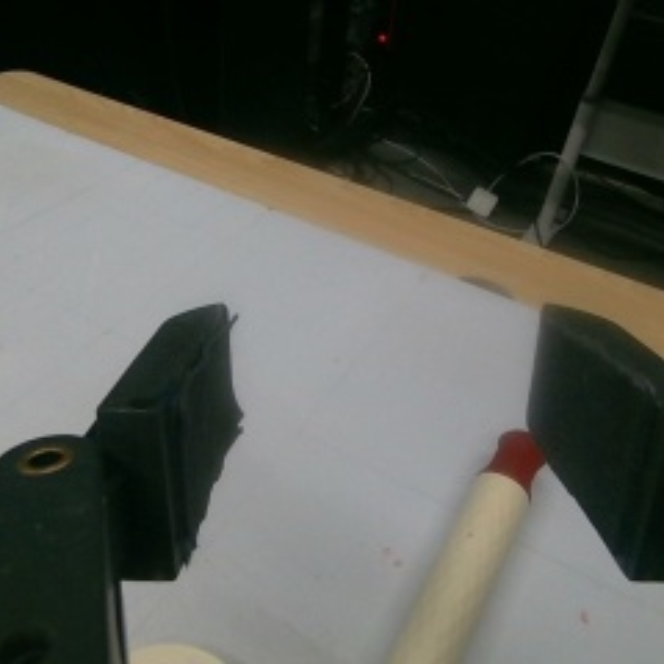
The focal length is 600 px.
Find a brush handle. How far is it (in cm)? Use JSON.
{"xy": [466, 551], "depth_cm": 21.8}
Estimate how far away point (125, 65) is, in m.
1.525
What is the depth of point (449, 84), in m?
1.691
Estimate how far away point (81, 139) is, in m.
0.474
